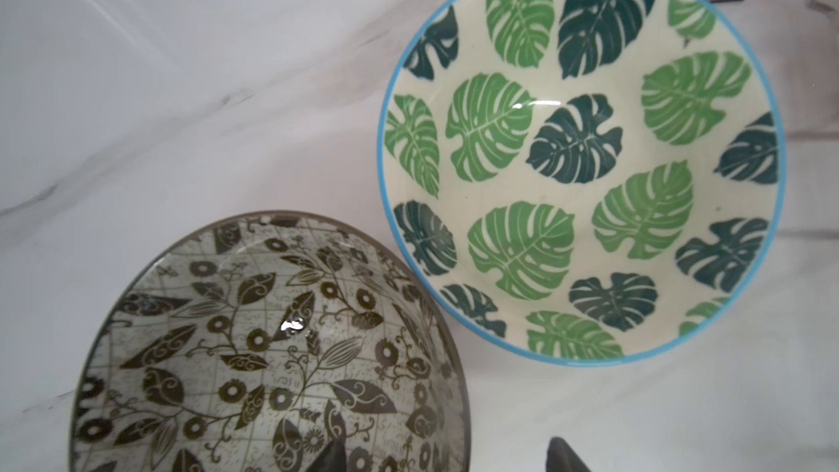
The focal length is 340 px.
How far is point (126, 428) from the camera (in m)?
0.109
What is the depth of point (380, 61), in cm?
16.9
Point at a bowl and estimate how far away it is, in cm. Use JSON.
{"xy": [274, 342], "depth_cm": 14.1}
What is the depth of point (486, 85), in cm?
13.6
